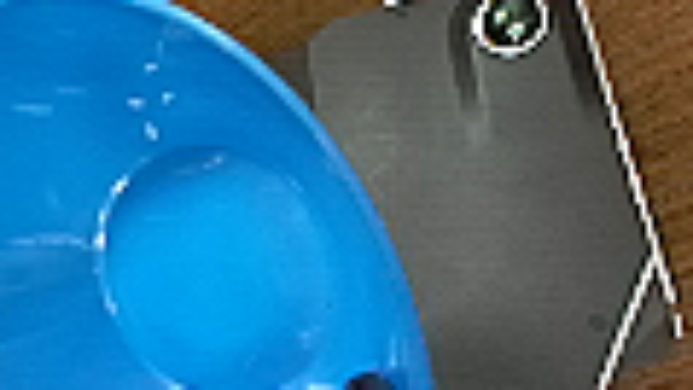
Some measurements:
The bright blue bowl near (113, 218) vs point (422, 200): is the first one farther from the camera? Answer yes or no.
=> No.
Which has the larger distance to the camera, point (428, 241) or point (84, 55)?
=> Point (428, 241).
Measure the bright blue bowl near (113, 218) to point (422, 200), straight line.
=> 288 mm.
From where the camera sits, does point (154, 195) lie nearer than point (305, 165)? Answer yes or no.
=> No.
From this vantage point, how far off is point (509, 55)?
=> 426 mm.
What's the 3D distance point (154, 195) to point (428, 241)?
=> 284 mm.
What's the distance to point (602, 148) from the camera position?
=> 399 mm.
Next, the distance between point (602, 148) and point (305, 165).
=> 322 mm.
